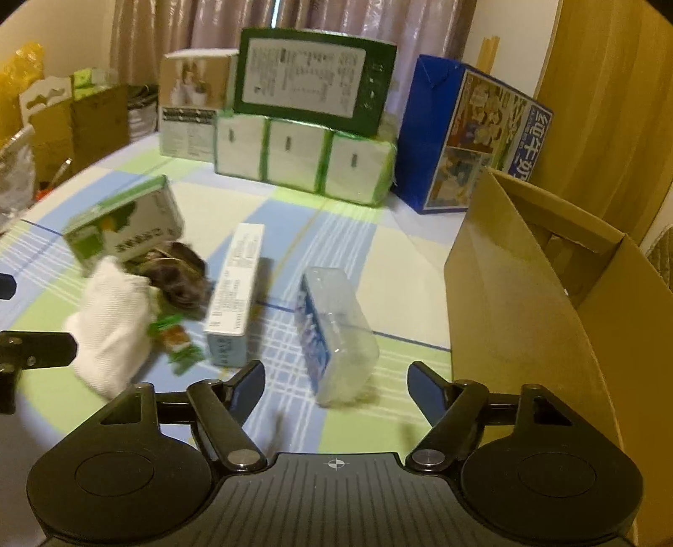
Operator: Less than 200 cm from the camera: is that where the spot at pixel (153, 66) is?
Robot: Yes
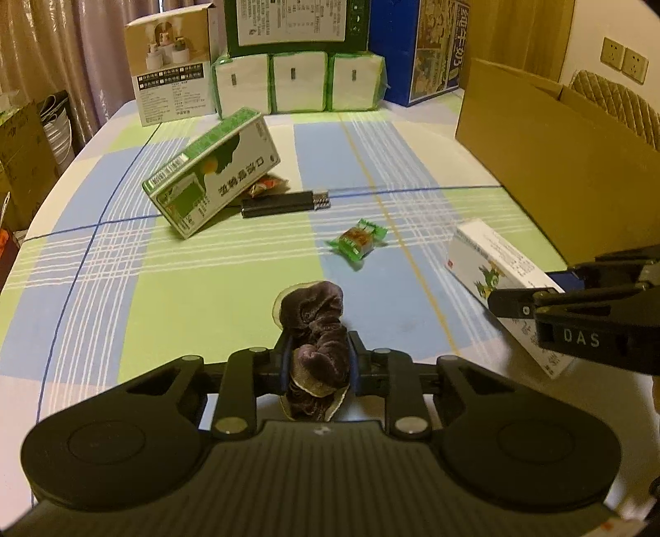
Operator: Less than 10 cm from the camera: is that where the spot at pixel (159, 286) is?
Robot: No
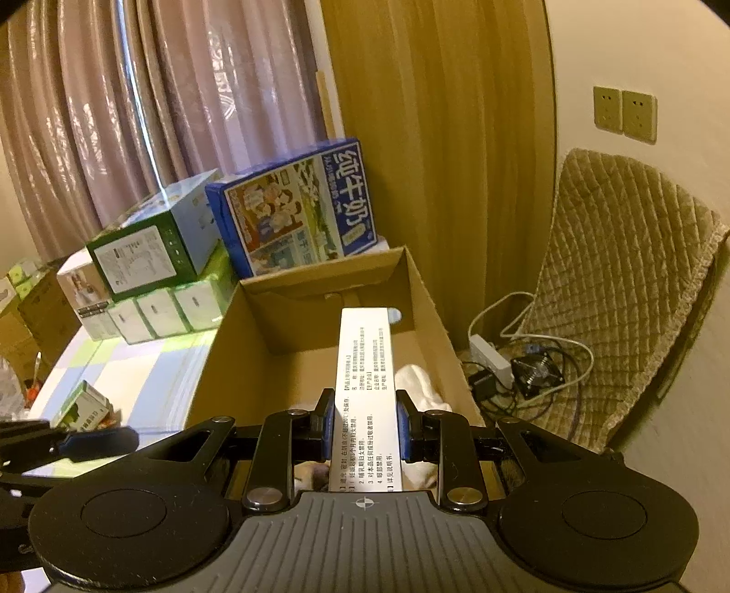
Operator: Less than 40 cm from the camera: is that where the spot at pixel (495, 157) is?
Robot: No
